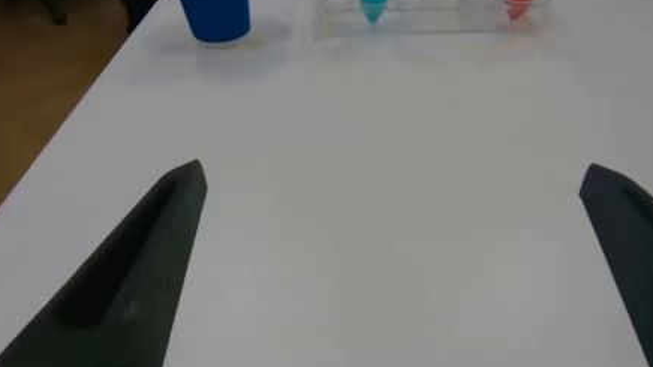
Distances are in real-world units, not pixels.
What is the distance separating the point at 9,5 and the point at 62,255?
9.411ft

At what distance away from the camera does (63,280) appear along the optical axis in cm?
29.1

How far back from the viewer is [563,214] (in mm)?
303

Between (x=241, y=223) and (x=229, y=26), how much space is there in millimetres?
250

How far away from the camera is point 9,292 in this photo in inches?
11.22

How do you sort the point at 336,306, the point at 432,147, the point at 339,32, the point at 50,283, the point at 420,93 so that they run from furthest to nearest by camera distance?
1. the point at 339,32
2. the point at 420,93
3. the point at 432,147
4. the point at 50,283
5. the point at 336,306

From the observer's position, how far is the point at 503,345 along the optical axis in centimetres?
23.9

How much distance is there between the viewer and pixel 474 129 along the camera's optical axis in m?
0.37

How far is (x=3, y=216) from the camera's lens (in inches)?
13.06

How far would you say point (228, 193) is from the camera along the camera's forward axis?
336 millimetres

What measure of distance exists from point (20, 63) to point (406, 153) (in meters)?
2.23

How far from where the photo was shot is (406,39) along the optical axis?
1.614ft

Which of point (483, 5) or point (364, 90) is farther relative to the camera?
point (483, 5)

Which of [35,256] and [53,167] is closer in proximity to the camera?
[35,256]

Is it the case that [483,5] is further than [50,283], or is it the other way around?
[483,5]

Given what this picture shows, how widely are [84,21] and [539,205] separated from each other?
8.362 feet

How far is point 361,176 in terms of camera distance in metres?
0.34

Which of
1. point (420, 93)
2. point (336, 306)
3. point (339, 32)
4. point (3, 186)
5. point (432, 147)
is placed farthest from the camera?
point (3, 186)

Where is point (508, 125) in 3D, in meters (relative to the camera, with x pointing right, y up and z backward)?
(0.145, 0.046, -0.377)

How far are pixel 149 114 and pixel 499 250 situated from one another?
0.982ft

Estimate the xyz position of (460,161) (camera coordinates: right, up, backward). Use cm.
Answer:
(9.8, 1.6, -34.7)

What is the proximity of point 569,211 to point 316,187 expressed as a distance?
0.17 meters

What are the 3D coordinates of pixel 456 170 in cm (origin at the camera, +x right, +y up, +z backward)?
(9.3, 1.0, -34.0)
